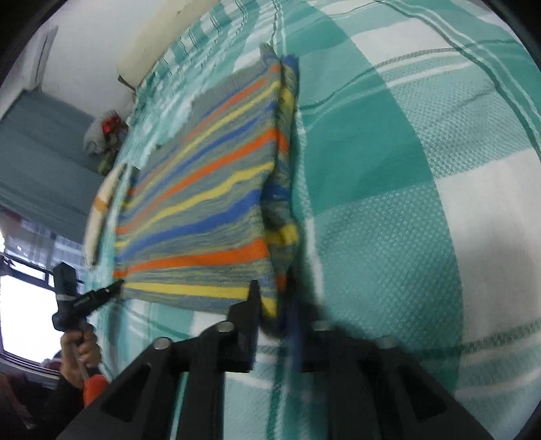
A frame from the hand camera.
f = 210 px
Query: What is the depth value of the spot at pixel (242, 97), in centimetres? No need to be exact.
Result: approx. 17 cm
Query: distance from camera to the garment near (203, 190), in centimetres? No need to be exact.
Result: approx. 17 cm
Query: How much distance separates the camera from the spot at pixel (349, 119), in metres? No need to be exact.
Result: approx. 0.11 m
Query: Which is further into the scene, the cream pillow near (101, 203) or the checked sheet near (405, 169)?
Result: the cream pillow
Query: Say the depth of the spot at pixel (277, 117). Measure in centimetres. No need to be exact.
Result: approx. 14 cm
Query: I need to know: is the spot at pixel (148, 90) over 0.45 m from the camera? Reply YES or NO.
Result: YES
